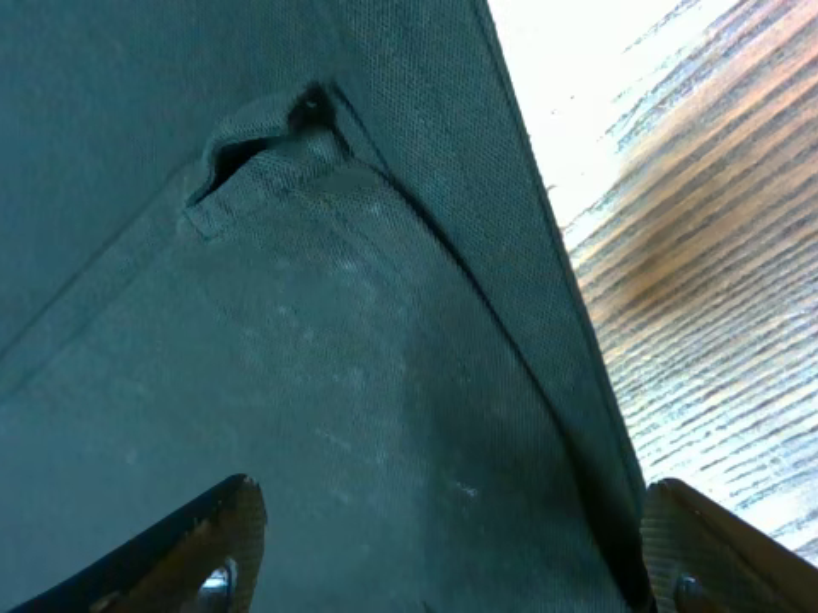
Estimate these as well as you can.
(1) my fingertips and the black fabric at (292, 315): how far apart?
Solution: It's 0.083 metres.
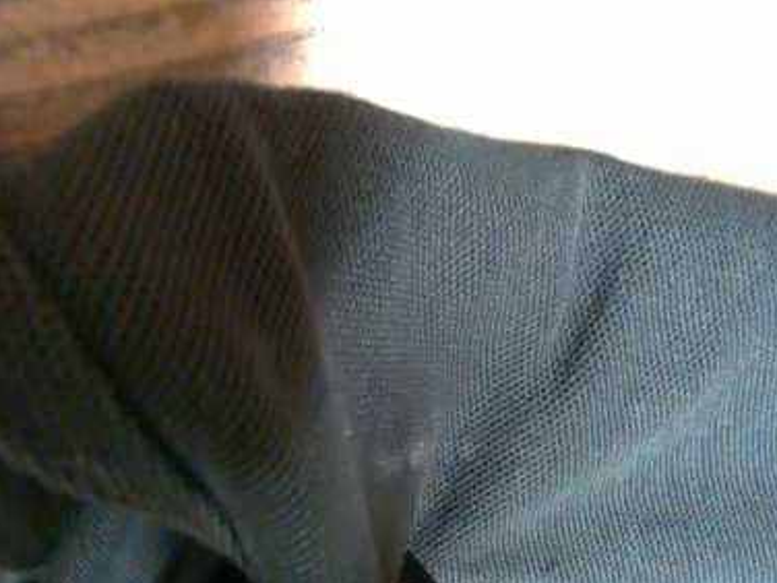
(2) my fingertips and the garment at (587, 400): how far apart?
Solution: It's 0.051 metres.
